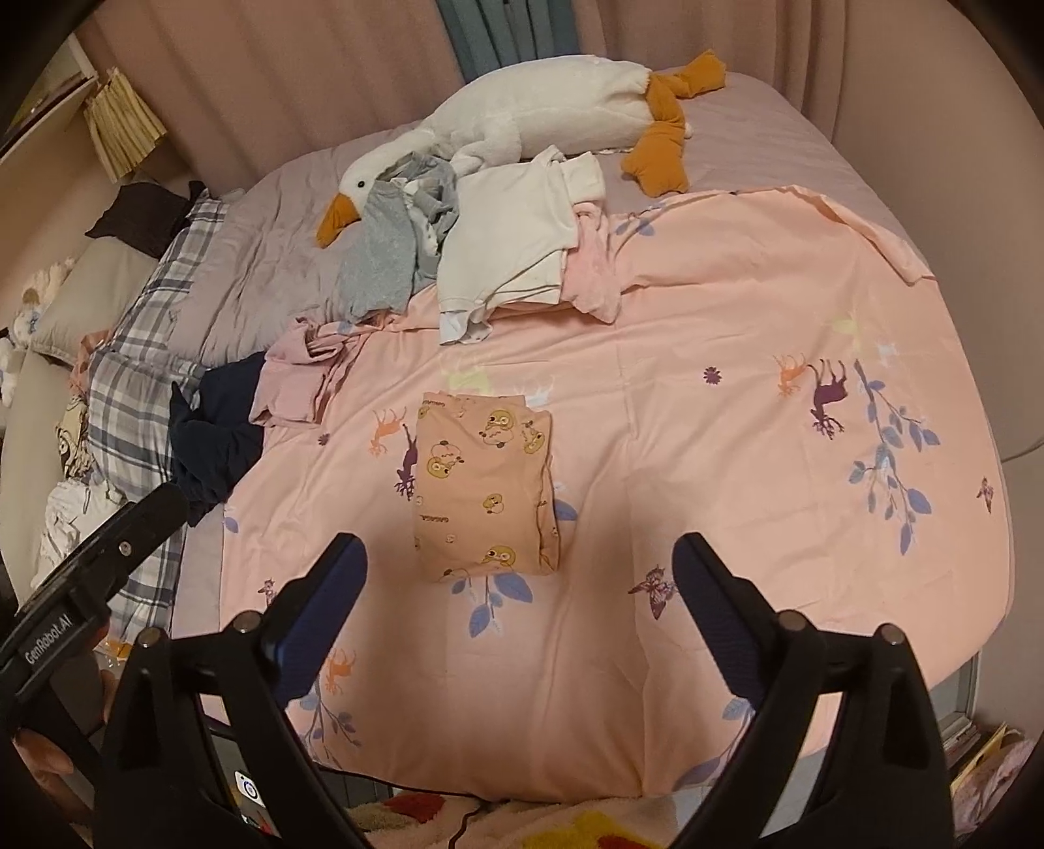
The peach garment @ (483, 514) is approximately 7.2 inches in width.
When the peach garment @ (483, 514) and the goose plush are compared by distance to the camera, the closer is the peach garment.
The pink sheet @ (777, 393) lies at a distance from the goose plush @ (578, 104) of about 25.5 inches.
